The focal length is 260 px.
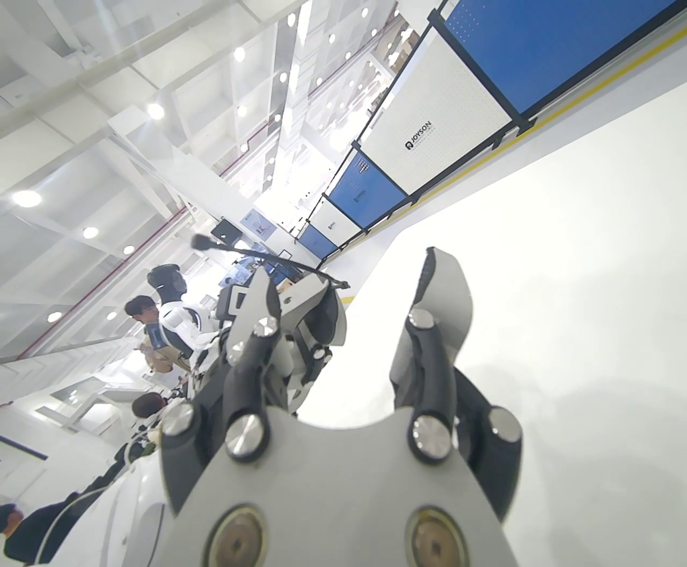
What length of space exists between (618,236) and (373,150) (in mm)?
2868

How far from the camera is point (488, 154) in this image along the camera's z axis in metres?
2.071

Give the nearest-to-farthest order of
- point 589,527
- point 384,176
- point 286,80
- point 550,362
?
1. point 589,527
2. point 550,362
3. point 384,176
4. point 286,80

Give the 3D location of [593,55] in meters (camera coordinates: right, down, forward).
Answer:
(1.519, -1.342, 1.477)

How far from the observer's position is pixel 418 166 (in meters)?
2.600

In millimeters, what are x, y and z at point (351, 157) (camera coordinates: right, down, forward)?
(58, -1411, 2966)

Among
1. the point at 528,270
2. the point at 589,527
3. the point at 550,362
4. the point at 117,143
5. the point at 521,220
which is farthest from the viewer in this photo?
the point at 117,143

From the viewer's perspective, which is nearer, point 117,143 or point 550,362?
point 550,362

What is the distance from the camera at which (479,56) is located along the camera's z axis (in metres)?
1.727

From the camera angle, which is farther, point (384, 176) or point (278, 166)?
point (278, 166)

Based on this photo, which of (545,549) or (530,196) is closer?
(545,549)

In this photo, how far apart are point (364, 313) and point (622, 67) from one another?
2.155 meters

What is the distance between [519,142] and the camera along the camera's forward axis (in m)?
1.769

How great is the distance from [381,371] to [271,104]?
8.309 m

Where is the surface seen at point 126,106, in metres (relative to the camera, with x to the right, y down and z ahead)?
(-3.941, -2.945, 4.198)

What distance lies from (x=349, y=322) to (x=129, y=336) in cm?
850.6

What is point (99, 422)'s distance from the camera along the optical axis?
185.33 inches

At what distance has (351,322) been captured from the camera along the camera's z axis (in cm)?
53.5

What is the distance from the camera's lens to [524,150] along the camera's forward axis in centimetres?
165.0

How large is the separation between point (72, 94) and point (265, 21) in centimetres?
385.1

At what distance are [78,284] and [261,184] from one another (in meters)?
4.981

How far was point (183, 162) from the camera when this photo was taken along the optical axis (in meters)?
4.772

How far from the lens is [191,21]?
4.490 m
